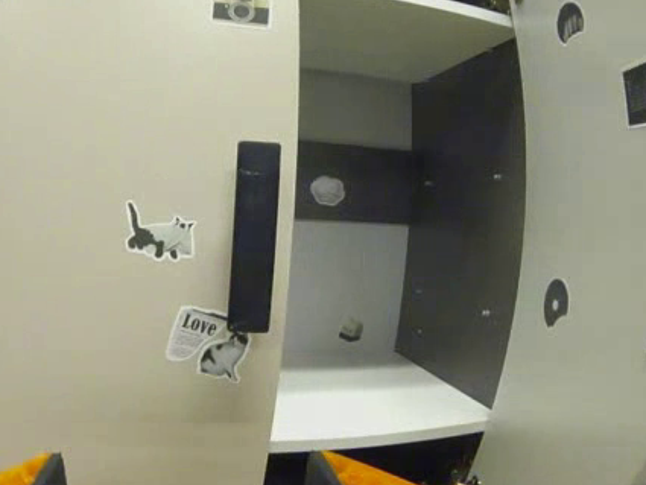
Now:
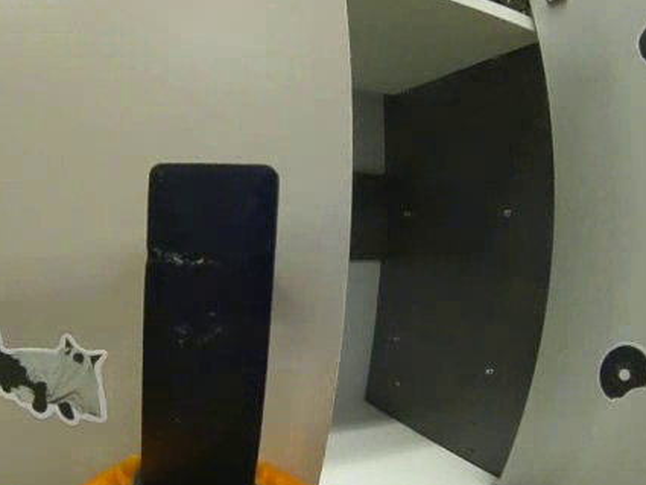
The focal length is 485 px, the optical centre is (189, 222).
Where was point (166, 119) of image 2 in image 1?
[224, 125]
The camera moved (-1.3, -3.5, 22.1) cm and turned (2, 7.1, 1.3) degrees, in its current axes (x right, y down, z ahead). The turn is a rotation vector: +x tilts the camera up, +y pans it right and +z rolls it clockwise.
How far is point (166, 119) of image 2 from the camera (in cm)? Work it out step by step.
In image 1: (224, 125)
Lens distortion: too large to triangulate
Estimated depth: about 16.0 cm
